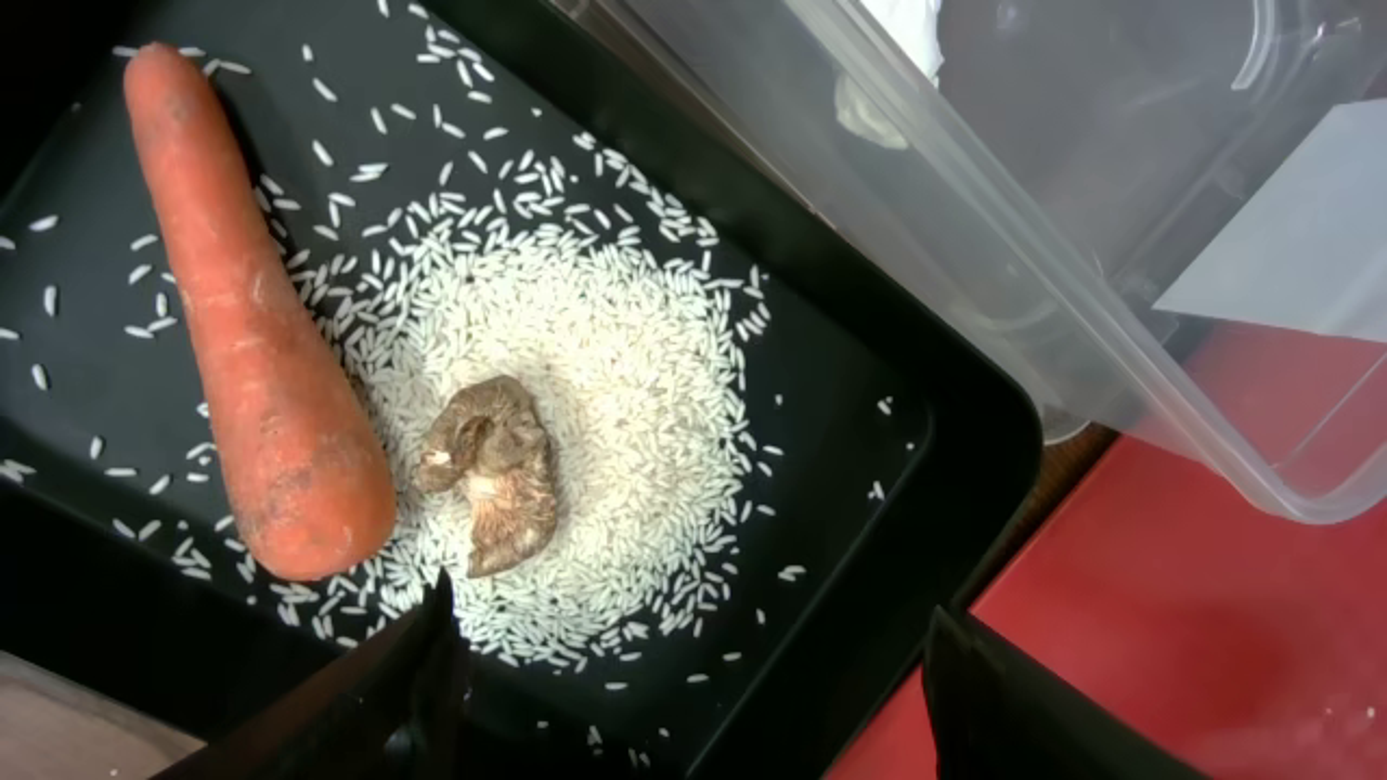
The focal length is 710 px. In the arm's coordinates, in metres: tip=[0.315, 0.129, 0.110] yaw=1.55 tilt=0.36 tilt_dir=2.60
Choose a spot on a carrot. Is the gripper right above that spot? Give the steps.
Carrot: pixel (306, 469)
Spot straight below the gripper: (617, 450)
Error right in the picture ≈ -0.074 m
Error up in the picture ≈ 0.005 m (as if seen from straight overhead; perspective puts the point's pixel below the landing spot)
Picture right, in the arm's axes = (cos(yaw), sin(yaw)) = (cos(1.55), sin(1.55)) = (0.021, 1.000)
Picture up, in the arm's axes = (-sin(yaw), cos(yaw)) = (-1.000, 0.021)
Move = error right × picture right + error up × picture up = -0.074 × (0.021, 1.000) + 0.005 × (-1.000, 0.021) = (-0.007, -0.074) m
New position = tip + move = (0.315, 0.129) + (-0.007, -0.074) = (0.308, 0.055) m
Length of the move = √((-0.007)² + (-0.074)²) = 0.074 m
Lined up (within 0.02 m)? 0.074 ≥ 0.02, so no
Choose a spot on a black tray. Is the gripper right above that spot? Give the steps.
Black tray: pixel (157, 638)
Spot straight below the gripper: (617, 450)
Error right in the picture ≈ -0.116 m
Error up in the picture ≈ -0.040 m
Picture right, in the arm's axes = (cos(yaw), sin(yaw)) = (cos(1.55), sin(1.55)) = (0.021, 1.000)
Picture up, in the arm's axes = (-sin(yaw), cos(yaw)) = (-1.000, 0.021)
Move = error right × picture right + error up × picture up = -0.116 × (0.021, 1.000) + (-0.040) × (-1.000, 0.021) = (0.038, -0.117) m
New position = tip + move = (0.315, 0.129) + (0.038, -0.117) = (0.353, 0.012) m
Length of the move = √(0.038² + (-0.117)²) = 0.123 m
Lined up (within 0.02 m)? 0.123 ≥ 0.02, so no
